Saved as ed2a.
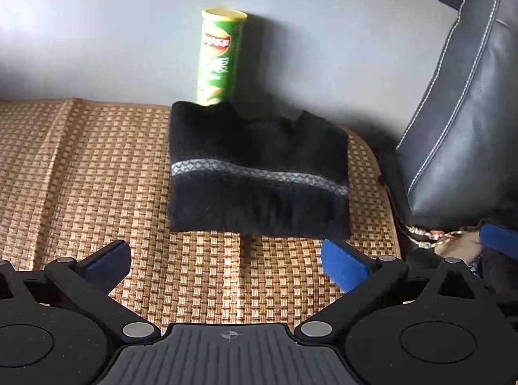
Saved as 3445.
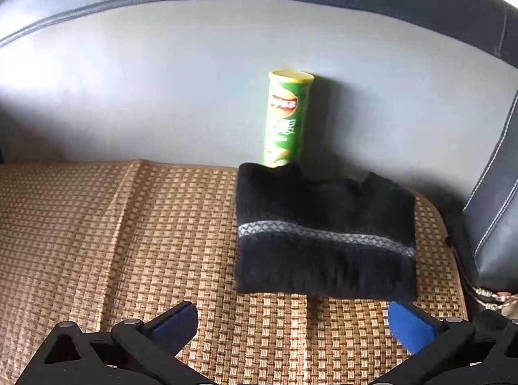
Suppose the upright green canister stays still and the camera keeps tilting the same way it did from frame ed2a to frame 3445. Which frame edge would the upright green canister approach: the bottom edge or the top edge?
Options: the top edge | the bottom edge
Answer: the bottom edge
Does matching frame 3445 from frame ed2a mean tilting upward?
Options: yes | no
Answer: yes
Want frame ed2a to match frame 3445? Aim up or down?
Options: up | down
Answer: up
